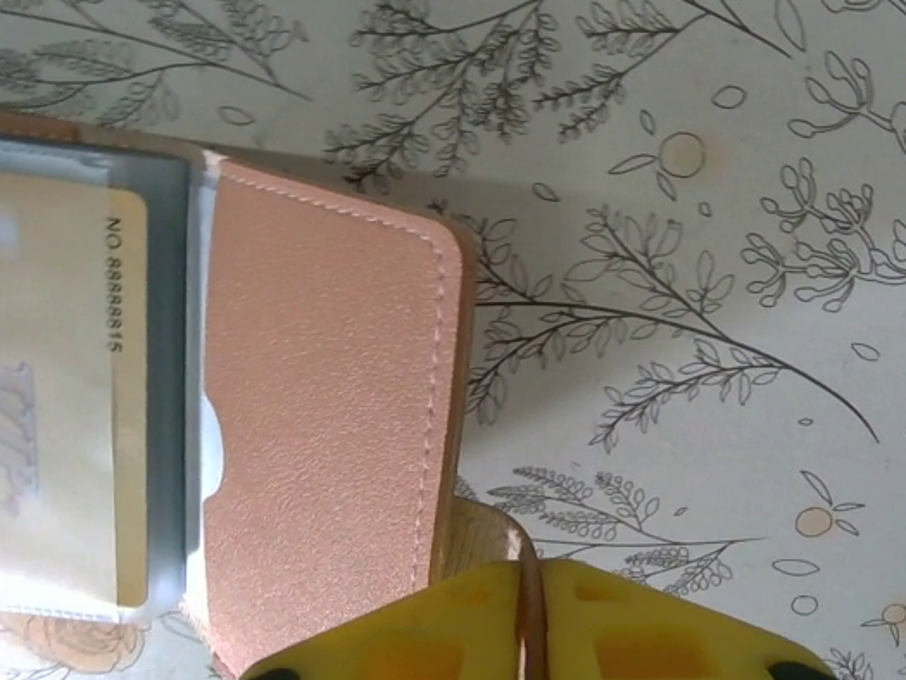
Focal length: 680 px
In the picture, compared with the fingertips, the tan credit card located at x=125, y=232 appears higher.
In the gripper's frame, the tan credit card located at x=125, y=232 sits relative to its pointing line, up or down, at 1.6in up.
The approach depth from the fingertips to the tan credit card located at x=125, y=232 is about 1.6in.
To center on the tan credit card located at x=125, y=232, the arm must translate left.
